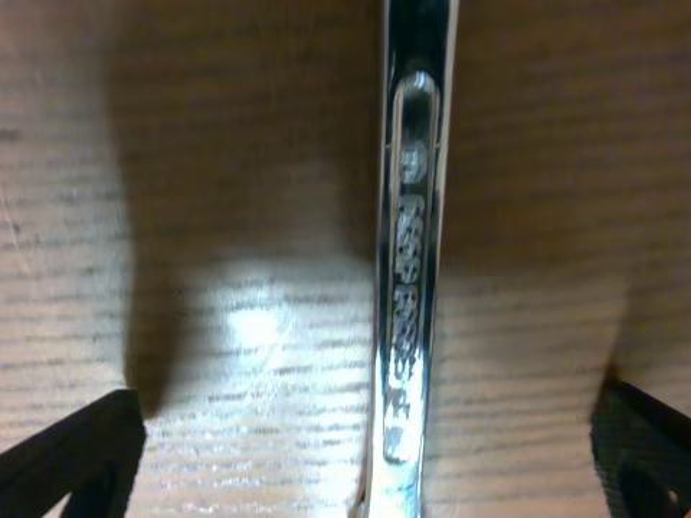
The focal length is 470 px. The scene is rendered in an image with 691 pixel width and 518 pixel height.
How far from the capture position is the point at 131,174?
76 mm

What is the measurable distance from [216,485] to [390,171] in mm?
85

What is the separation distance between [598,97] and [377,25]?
0.035 m

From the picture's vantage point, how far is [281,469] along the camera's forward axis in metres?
0.107

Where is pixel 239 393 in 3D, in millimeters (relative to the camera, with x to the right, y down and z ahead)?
(-22, 28, 97)

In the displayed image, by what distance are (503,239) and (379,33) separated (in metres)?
0.039

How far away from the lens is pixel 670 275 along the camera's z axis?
0.083m

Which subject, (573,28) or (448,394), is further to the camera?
(448,394)

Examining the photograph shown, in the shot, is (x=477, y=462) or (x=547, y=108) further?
(x=477, y=462)

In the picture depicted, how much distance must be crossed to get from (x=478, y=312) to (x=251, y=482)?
0.067 metres

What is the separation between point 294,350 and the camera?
0.092m

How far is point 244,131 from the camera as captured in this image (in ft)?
0.239

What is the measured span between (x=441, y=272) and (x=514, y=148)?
0.079ft

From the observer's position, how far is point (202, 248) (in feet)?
0.269

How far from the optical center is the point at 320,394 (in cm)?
9.7

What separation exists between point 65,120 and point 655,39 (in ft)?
0.291

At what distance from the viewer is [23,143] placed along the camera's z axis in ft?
0.242

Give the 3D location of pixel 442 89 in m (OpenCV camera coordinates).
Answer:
(0.014, -0.025, 0.069)

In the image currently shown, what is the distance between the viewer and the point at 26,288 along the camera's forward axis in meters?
0.086

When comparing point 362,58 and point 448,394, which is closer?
point 362,58

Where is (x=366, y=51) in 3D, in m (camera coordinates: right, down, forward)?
(0.003, -0.030, 0.067)
